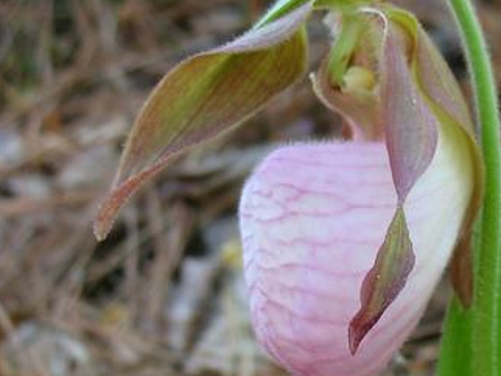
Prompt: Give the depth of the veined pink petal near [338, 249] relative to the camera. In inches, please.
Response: 11.8

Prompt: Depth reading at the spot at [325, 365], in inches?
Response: 12.2

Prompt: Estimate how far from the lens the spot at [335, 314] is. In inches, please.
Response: 11.9

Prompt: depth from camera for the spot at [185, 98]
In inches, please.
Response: 12.1

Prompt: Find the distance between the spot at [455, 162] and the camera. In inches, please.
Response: 12.3

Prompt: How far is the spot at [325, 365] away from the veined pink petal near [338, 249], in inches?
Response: 0.9

